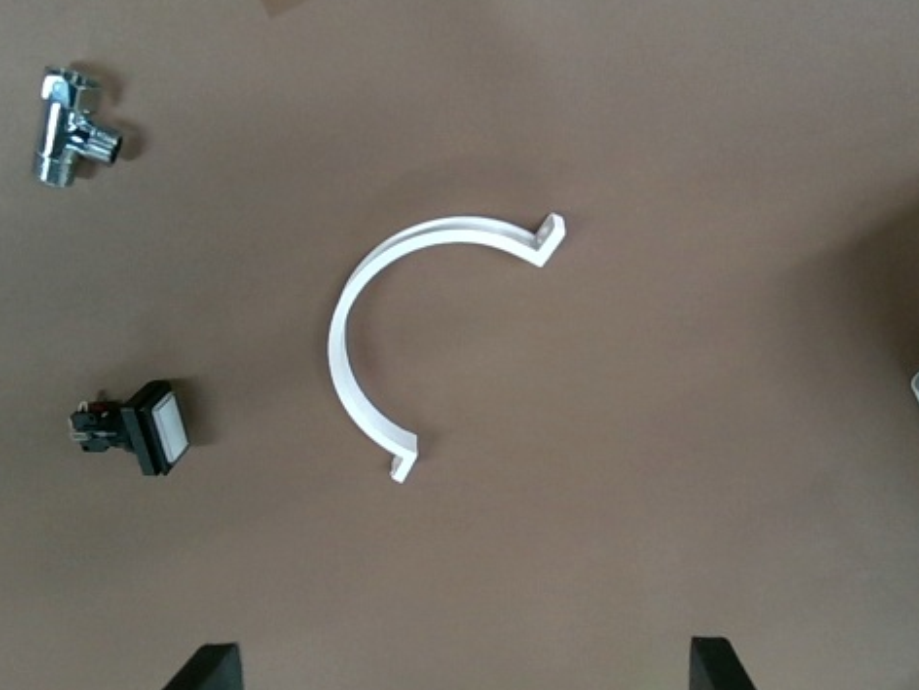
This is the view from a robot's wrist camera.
The white curved strip: nearer than 200 mm to the end effector's fingertips?
No.
